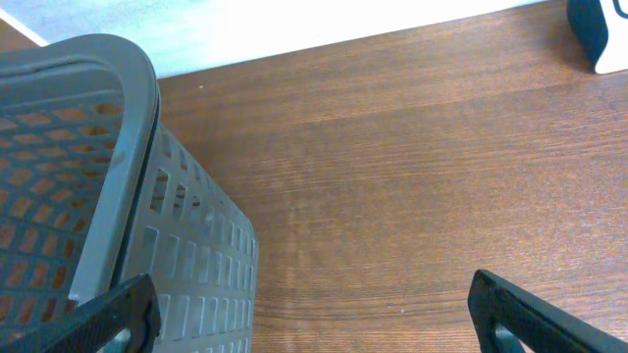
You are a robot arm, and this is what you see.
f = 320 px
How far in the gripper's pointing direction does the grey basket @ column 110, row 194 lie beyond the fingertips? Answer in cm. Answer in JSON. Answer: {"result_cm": 5.6}
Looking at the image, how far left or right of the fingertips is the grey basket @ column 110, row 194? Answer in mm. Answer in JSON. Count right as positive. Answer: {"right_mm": -94}
